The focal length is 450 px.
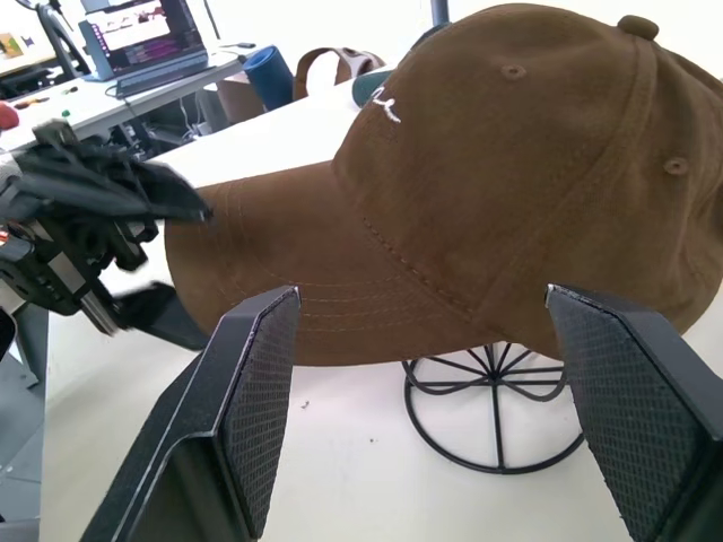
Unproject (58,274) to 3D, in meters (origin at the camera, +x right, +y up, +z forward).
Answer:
(-0.125, -0.001, 0.186)

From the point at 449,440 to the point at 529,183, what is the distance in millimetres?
195

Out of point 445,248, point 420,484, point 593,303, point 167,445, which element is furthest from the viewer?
point 420,484

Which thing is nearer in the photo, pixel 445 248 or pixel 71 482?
pixel 445 248

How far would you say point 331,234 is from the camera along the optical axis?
0.196 m

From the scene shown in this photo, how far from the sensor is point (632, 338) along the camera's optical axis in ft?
0.236

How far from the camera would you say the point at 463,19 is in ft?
0.586

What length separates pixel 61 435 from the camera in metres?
0.366

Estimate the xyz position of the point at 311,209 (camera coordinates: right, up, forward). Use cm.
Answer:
(-2.0, 2.8, 20.2)

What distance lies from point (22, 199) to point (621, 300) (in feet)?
0.684

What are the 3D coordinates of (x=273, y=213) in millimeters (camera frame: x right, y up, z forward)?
(-38, 27, 206)

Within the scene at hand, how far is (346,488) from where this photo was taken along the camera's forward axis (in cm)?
27.8

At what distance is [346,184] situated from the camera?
19.7cm

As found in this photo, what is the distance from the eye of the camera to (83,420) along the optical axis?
37.3cm

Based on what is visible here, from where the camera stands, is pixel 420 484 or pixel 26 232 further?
pixel 420 484

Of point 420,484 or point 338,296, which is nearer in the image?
point 338,296

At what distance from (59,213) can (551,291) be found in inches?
7.47

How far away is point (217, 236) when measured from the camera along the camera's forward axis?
0.210 m

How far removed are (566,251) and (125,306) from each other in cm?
20.1

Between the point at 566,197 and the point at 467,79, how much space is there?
59mm

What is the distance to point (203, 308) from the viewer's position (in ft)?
0.683

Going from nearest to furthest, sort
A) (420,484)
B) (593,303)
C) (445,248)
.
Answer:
(593,303)
(445,248)
(420,484)

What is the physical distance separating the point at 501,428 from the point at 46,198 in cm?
28.0
